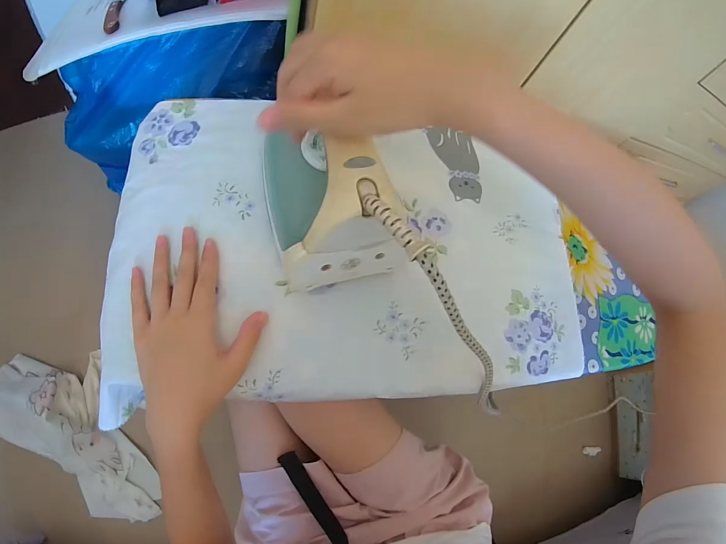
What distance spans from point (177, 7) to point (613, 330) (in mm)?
795

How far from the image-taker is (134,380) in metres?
0.287

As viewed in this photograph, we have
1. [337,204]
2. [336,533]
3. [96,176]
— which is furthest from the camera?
[96,176]

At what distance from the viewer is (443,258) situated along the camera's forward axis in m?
0.363

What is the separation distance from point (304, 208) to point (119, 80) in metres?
0.518

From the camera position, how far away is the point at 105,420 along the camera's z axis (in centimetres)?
28.0

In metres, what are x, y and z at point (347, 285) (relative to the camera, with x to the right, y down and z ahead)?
(-0.014, 0.012, 0.332)

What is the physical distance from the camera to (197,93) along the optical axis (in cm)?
54.4

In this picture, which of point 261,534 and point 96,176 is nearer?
point 261,534

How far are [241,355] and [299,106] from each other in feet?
0.641

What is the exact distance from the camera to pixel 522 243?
383mm

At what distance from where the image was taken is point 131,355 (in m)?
0.283

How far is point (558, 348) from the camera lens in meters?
0.358

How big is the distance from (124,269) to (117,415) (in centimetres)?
14.5

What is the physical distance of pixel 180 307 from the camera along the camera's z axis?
27.4cm

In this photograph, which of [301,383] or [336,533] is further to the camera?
[336,533]

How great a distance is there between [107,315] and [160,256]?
3.05 inches

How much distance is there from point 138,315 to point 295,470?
0.897ft

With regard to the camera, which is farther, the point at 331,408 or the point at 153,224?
the point at 331,408

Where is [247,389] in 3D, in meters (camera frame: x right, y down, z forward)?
(-0.098, 0.099, 0.290)

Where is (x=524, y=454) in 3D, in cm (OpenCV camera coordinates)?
(42.3, 48.3, 82.3)

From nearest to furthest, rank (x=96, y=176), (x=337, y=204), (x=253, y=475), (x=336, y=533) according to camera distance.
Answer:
(x=337, y=204) → (x=336, y=533) → (x=253, y=475) → (x=96, y=176)

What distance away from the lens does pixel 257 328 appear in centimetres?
29.8
